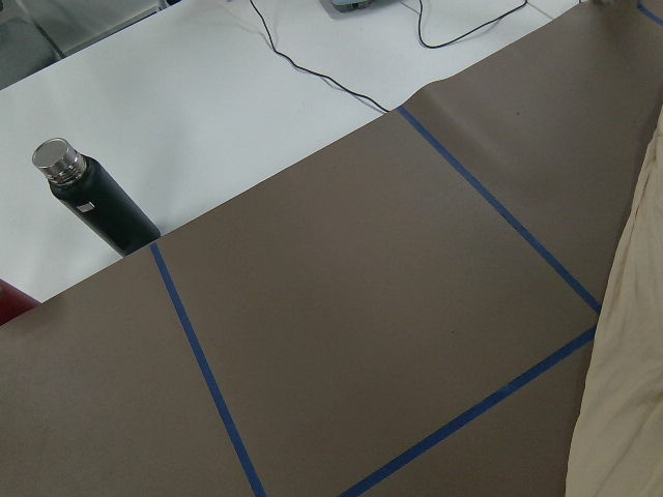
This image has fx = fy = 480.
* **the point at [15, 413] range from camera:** 57cm
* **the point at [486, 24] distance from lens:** 92cm
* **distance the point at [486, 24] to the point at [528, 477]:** 81cm
